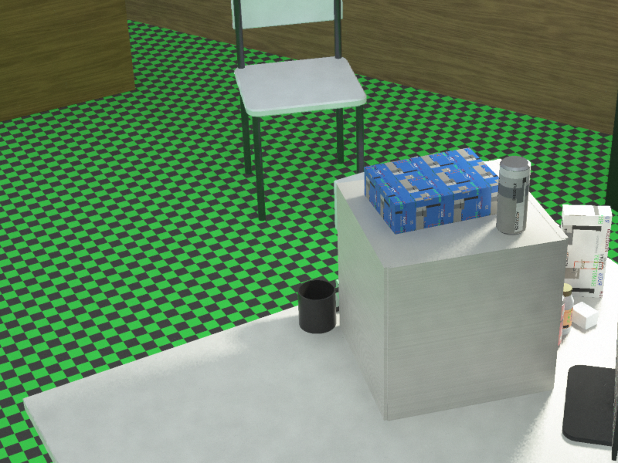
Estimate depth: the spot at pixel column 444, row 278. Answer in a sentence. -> From the lens, the spot at pixel column 444, row 278 is about 2.01 m away.
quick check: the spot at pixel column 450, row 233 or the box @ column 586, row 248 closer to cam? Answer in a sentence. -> Comparing the spot at pixel column 450, row 233 with the box @ column 586, row 248, the nearer to the camera is the spot at pixel column 450, row 233.
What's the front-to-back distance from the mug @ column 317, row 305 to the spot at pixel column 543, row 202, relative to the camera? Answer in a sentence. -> Seen from the camera, the spot at pixel column 543, row 202 lies further off than the mug @ column 317, row 305 by about 2.06 m.
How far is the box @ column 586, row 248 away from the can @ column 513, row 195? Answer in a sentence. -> The segment joining the box @ column 586, row 248 and the can @ column 513, row 195 has a length of 0.47 m.
